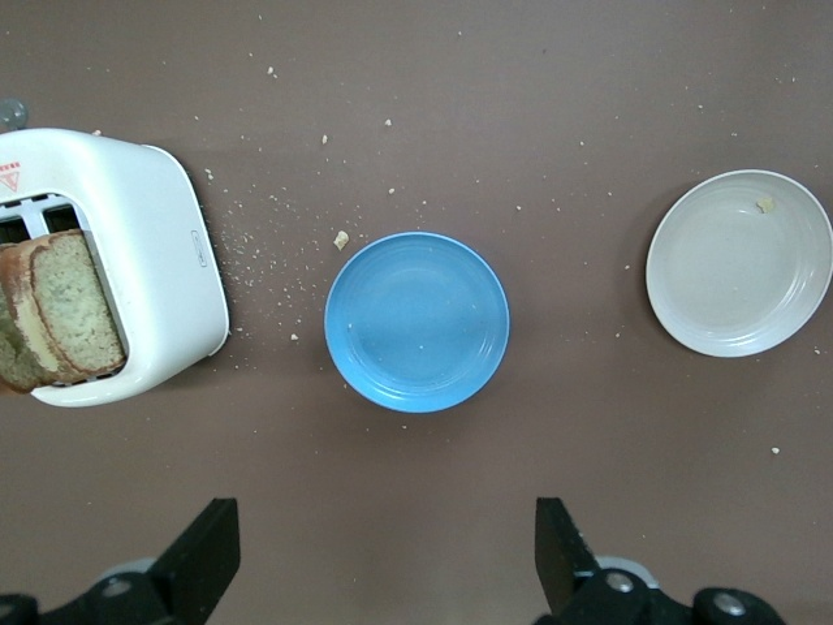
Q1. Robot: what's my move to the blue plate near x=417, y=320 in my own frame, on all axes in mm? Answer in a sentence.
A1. I can touch the blue plate near x=417, y=320 with my fingertips by moving 5 millimeters to the right, 24 millimeters up and 397 millimeters forward.

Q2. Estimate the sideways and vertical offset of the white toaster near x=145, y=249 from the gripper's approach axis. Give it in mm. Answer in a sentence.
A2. The in-plane displacement from the gripper axis to the white toaster near x=145, y=249 amounts to 218 millimeters to the left and 97 millimeters up.

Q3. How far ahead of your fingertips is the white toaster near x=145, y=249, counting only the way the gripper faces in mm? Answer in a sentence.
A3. In the pointing direction, the distance still to close between the jaws and the white toaster near x=145, y=249 is 258 millimeters.

